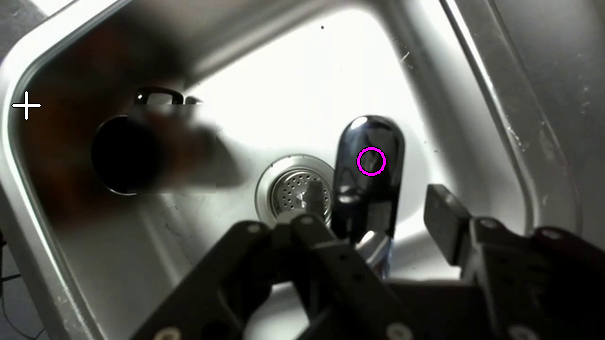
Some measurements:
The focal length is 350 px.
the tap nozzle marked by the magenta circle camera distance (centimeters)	13.6
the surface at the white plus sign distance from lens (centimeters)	35.4
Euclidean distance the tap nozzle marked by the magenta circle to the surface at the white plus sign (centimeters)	38.5
